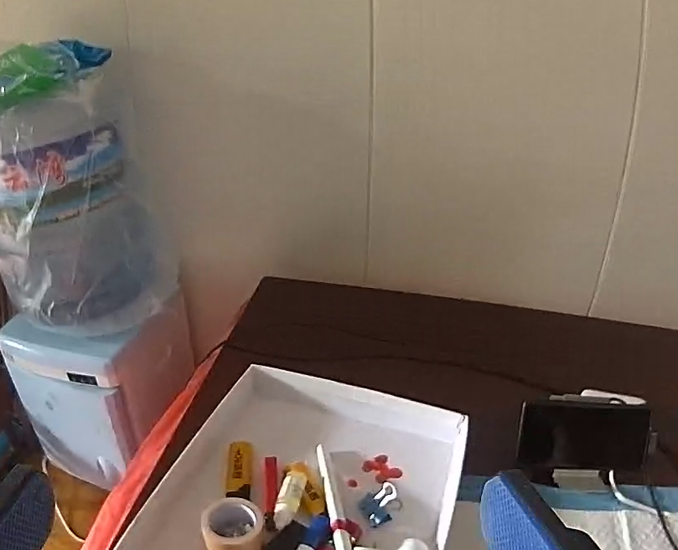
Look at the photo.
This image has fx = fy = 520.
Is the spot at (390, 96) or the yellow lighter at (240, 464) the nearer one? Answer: yellow lighter at (240, 464)
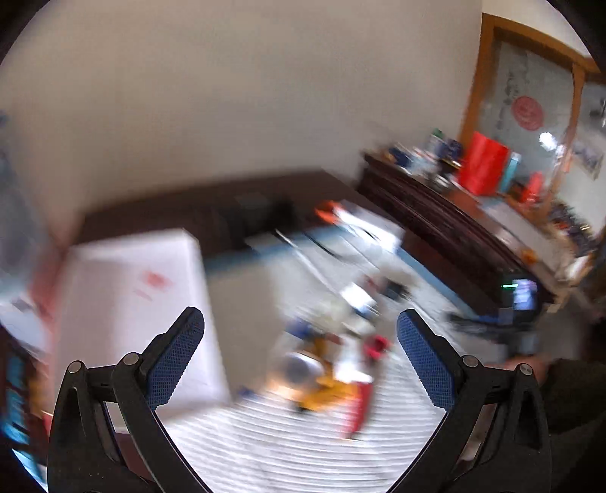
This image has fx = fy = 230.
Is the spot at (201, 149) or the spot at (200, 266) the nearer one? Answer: spot at (200, 266)
